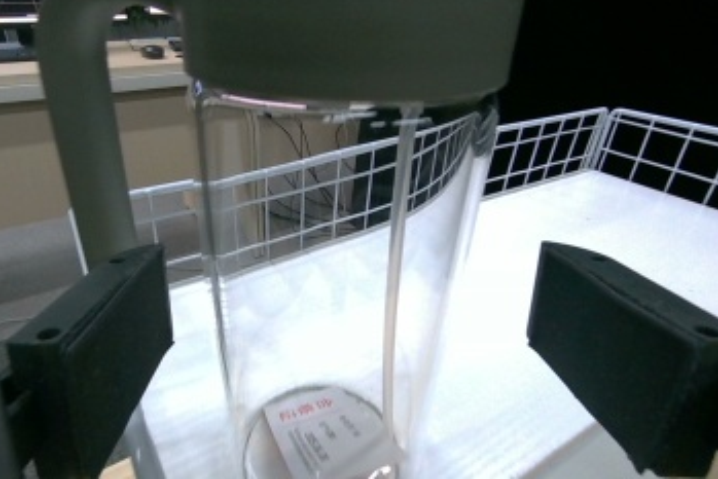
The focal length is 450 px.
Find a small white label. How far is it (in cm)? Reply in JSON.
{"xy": [334, 443], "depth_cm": 10.6}
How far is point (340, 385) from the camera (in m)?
0.101
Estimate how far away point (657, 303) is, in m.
0.072
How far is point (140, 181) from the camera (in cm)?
141.5
